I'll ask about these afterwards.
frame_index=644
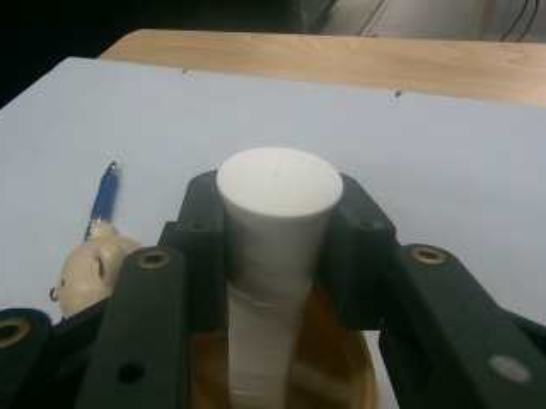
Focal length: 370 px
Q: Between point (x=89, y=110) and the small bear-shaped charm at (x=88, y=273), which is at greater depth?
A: point (x=89, y=110)
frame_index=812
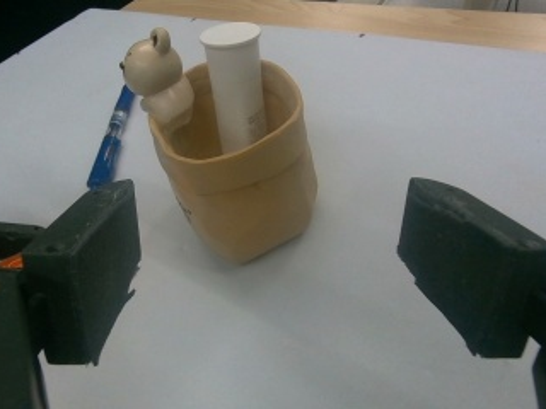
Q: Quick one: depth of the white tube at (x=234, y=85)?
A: 16.4 cm
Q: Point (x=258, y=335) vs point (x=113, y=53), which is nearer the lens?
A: point (x=258, y=335)
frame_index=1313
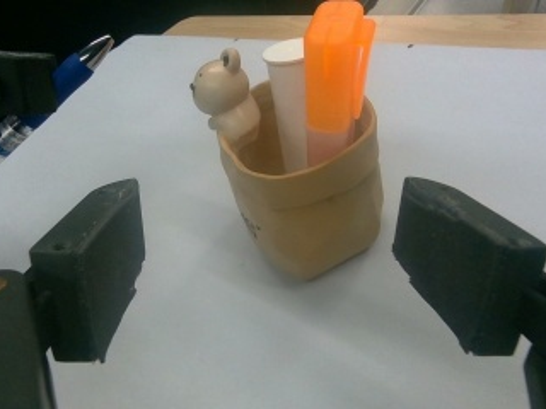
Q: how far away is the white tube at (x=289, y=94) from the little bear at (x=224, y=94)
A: 2.9 cm
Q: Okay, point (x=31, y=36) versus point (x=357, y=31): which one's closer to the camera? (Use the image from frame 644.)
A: point (x=31, y=36)
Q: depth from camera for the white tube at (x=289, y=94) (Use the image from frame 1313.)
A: 16.7 cm
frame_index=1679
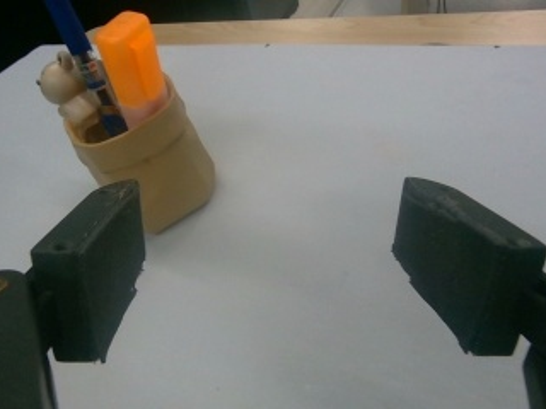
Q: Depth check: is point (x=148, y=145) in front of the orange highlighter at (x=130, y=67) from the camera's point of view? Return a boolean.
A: false
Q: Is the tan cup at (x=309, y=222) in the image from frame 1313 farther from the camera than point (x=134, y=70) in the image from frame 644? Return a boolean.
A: false
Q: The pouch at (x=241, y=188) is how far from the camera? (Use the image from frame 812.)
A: 15.0 cm
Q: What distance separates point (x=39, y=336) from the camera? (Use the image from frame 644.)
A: 5.4 cm
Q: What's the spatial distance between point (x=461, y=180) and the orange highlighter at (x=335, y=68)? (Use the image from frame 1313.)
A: 14.0 cm
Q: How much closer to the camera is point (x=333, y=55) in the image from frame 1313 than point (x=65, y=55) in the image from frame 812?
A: 30.1 cm
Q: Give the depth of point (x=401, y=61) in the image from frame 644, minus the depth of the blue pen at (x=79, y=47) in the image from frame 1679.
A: 13.1 cm
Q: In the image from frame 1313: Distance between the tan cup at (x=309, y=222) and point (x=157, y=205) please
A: 14.3 cm
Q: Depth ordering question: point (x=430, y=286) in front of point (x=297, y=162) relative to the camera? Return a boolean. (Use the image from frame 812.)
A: true
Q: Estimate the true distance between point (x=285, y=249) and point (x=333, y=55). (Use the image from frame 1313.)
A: 9.1 cm
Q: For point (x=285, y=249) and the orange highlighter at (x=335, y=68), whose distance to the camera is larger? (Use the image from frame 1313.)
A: point (x=285, y=249)
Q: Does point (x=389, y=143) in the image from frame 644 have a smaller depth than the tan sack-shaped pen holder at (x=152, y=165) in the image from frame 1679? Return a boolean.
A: false
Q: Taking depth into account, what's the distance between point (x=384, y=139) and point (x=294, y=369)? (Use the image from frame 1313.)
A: 16.3 cm
